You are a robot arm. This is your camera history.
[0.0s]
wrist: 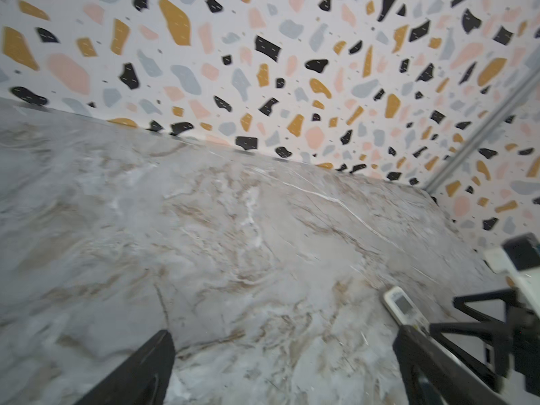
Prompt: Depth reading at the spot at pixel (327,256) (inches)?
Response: 16.0 inches

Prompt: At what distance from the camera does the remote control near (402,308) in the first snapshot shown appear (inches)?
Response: 13.9 inches

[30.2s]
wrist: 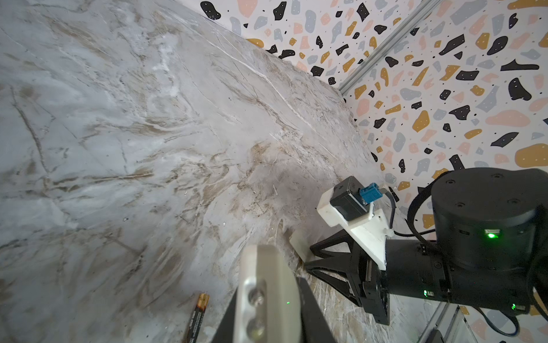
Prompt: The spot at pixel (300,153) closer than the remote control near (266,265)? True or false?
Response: false

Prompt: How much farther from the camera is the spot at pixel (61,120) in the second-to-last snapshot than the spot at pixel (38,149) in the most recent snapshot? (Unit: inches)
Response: 10.2 inches

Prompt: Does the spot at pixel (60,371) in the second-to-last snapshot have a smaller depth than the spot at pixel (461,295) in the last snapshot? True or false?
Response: false

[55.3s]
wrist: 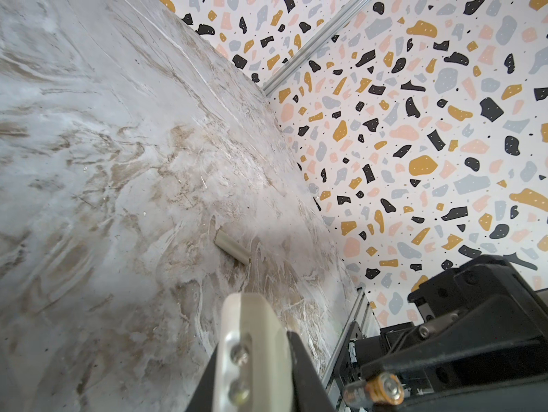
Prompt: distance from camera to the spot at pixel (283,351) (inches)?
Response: 2.7 inches

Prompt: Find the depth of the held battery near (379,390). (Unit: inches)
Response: 3.8 inches

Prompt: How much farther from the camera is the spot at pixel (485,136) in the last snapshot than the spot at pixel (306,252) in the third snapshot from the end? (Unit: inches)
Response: 9.8 inches

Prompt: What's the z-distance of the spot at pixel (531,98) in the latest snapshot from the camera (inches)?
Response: 24.2 inches

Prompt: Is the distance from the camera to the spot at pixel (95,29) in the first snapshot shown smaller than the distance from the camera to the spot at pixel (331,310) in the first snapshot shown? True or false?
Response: false

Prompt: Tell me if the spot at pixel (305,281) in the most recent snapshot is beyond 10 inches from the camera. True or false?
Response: true

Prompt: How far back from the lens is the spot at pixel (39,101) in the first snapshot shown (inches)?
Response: 18.0 inches

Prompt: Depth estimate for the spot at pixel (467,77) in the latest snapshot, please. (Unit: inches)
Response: 26.0 inches

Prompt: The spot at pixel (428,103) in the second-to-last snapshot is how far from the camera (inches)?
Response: 25.1 inches

